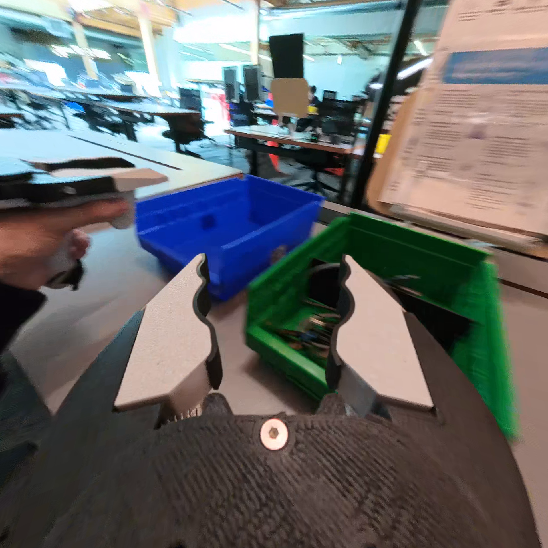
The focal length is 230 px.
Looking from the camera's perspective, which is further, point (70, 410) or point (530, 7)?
point (530, 7)

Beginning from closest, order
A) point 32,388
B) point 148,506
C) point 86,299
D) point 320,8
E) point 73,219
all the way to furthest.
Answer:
point 148,506
point 73,219
point 32,388
point 86,299
point 320,8

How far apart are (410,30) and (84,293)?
0.998m

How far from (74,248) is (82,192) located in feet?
0.245

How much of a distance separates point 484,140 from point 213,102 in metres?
5.750

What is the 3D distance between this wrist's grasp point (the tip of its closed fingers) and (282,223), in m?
0.228

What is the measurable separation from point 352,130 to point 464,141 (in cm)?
259.7

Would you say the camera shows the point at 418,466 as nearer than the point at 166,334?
Yes

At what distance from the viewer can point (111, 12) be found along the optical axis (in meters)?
4.558

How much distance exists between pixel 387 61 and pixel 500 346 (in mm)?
854

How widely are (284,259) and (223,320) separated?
128 mm

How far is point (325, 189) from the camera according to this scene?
311.3 centimetres

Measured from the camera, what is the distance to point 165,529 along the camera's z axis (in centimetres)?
3.8

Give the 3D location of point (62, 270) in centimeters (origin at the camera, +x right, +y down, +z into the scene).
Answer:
(-21.3, -0.3, 23.1)

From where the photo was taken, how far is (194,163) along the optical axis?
926 millimetres

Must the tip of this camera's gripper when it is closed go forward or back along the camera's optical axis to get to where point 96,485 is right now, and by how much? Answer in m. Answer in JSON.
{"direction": "back", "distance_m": 0.110}

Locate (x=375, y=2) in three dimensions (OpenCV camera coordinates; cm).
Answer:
(204.6, -547.5, 463.5)

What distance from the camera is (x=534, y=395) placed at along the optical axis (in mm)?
268

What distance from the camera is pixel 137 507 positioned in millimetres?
40

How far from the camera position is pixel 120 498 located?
0.041m

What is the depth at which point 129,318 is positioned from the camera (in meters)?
0.316

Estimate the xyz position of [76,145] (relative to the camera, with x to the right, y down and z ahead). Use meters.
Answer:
(-0.902, -0.588, 1.049)

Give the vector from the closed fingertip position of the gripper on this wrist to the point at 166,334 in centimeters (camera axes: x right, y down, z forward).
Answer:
(-3.6, 3.5, -7.5)

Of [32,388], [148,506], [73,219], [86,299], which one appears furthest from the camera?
[86,299]

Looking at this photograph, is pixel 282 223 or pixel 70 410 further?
pixel 282 223

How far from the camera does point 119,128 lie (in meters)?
3.638

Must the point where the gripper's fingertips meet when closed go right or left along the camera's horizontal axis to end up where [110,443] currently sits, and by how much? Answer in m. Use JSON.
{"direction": "left", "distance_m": 0.037}
